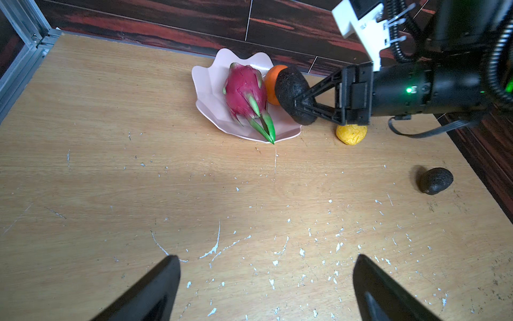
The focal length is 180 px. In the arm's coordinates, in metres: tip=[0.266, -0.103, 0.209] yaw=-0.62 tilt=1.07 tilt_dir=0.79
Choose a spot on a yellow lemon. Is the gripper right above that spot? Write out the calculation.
Yellow lemon: at (351, 134)
Spot straight below the gripper: (222, 278)
Error right in the image ≈ 0.264 m
Error up in the image ≈ 0.269 m
Image right, in the arm's axes = (cos(yaw), sin(yaw)) = (cos(-0.62), sin(-0.62)) = (0.814, -0.581)
Image up, in the arm's axes = (-sin(yaw), cos(yaw)) = (0.581, 0.814)
Move = error right * image right + error up * image up = 0.264 * (0.814, -0.581) + 0.269 * (0.581, 0.814) = (0.371, 0.066) m
New position = tip + move = (0.266, -0.103) + (0.371, 0.066) = (0.637, -0.037) m
Distance to move = sqrt(0.371^2 + 0.066^2) = 0.377 m
Lined up (within 0.02 m)? 0.377 >= 0.02, so no
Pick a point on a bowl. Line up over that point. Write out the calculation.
Bowl: at (209, 78)
Spot straight below the gripper: (222, 278)
Error right in the image ≈ -0.069 m
Error up in the image ≈ 0.322 m
Image right, in the arm's axes = (cos(yaw), sin(yaw)) = (cos(-0.62), sin(-0.62)) = (0.814, -0.581)
Image up, in the arm's axes = (-sin(yaw), cos(yaw)) = (0.581, 0.814)
Move = error right * image right + error up * image up = -0.069 * (0.814, -0.581) + 0.322 * (0.581, 0.814) = (0.131, 0.302) m
New position = tip + move = (0.266, -0.103) + (0.131, 0.302) = (0.397, 0.199) m
Distance to move = sqrt(0.131^2 + 0.302^2) = 0.329 m
Lined up already (within 0.02 m)? 0.329 >= 0.02, so no
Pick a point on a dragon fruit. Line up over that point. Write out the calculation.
Dragon fruit: at (244, 91)
Spot straight below the gripper: (222, 278)
Error right in the image ≈ 0.001 m
Error up in the image ≈ 0.264 m
Image right, in the arm's axes = (cos(yaw), sin(yaw)) = (cos(-0.62), sin(-0.62)) = (0.814, -0.581)
Image up, in the arm's axes = (-sin(yaw), cos(yaw)) = (0.581, 0.814)
Move = error right * image right + error up * image up = 0.001 * (0.814, -0.581) + 0.264 * (0.581, 0.814) = (0.154, 0.214) m
New position = tip + move = (0.266, -0.103) + (0.154, 0.214) = (0.420, 0.111) m
Distance to move = sqrt(0.154^2 + 0.214^2) = 0.264 m
Lined up already (within 0.02 m)? 0.264 >= 0.02, so no
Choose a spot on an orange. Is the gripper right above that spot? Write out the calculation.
Orange: at (269, 79)
Spot straight below the gripper: (222, 278)
Error right in the image ≈ 0.048 m
Error up in the image ≈ 0.313 m
Image right, in the arm's axes = (cos(yaw), sin(yaw)) = (cos(-0.62), sin(-0.62)) = (0.814, -0.581)
Image up, in the arm's axes = (-sin(yaw), cos(yaw)) = (0.581, 0.814)
Move = error right * image right + error up * image up = 0.048 * (0.814, -0.581) + 0.313 * (0.581, 0.814) = (0.221, 0.227) m
New position = tip + move = (0.266, -0.103) + (0.221, 0.227) = (0.487, 0.124) m
Distance to move = sqrt(0.221^2 + 0.227^2) = 0.317 m
Lined up (within 0.02 m)? 0.317 >= 0.02, so no
